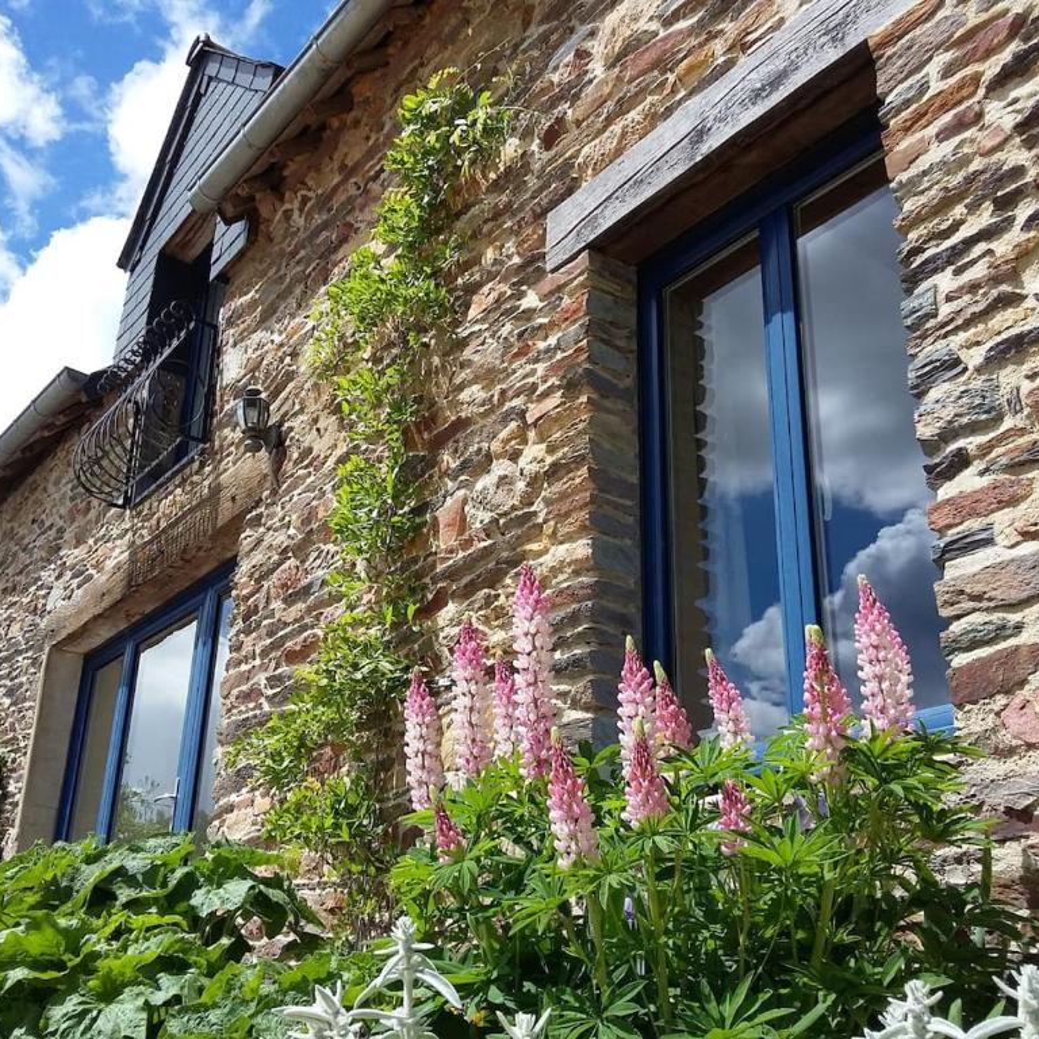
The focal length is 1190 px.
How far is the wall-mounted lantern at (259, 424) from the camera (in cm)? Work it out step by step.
Opposite edges: (244, 388), (276, 452)
True span ~ 35.1 cm
Apparent span = sqrt((276 - 244)**2 + (452 - 388)**2) = 72 px
Depth = focal length * true span / apparent span = 1190 * 35.1 / 72 = 580.1 cm
